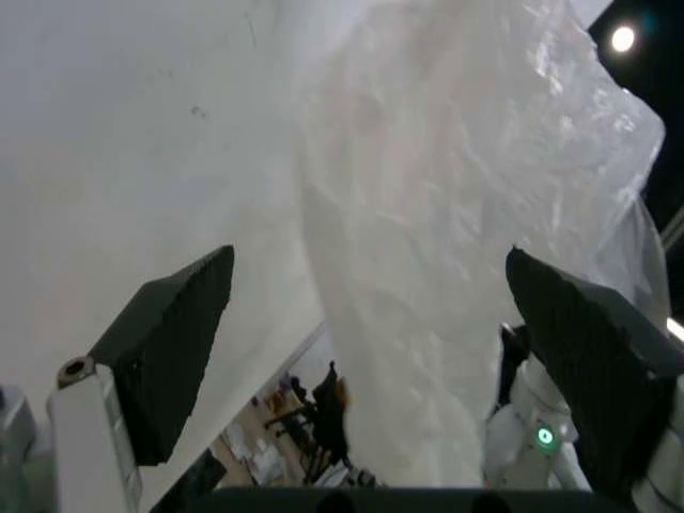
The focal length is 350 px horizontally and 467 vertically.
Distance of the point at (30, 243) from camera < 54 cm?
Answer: Yes
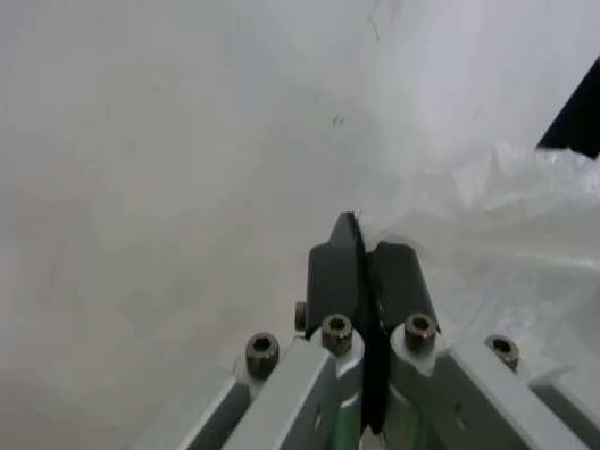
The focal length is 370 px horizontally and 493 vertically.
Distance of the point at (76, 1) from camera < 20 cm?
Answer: No
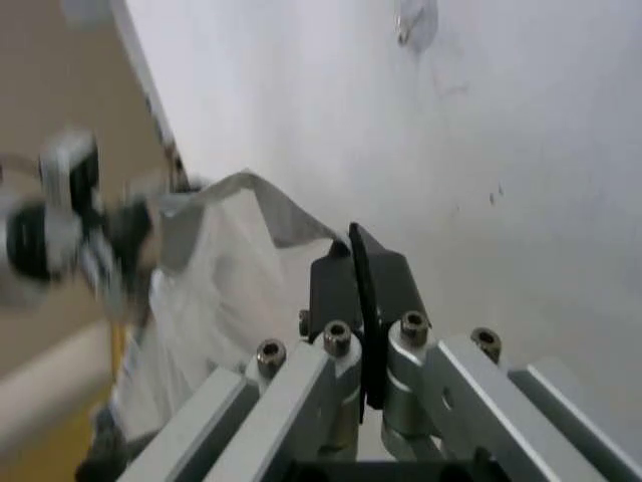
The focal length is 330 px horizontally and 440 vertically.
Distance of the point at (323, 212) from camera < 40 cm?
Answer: No
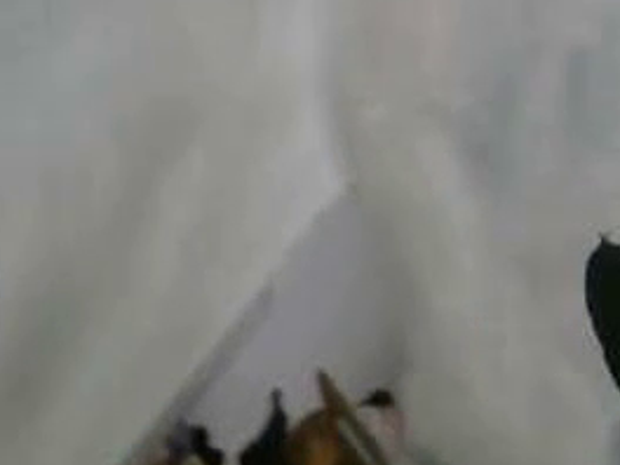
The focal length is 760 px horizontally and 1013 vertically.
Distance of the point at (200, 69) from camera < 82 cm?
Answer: Yes
